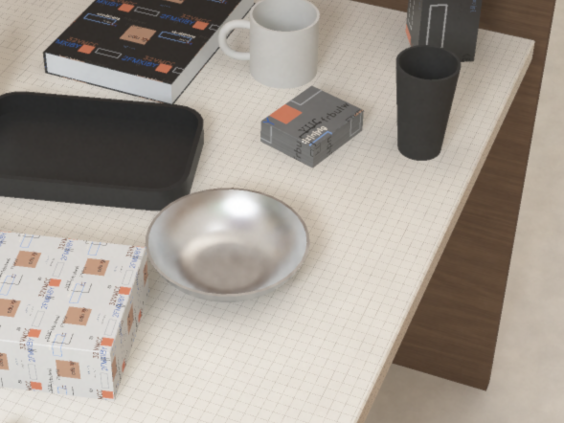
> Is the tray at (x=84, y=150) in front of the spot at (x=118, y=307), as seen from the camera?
No.
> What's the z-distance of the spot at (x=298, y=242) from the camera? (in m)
Approx. 1.29 m.
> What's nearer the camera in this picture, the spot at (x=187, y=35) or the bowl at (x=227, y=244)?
The bowl at (x=227, y=244).
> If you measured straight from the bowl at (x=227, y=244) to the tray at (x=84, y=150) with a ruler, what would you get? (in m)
Approx. 0.22 m.
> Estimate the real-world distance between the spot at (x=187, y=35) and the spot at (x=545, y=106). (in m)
Approx. 1.26 m.
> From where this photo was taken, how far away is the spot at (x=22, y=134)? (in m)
Approx. 1.45 m.
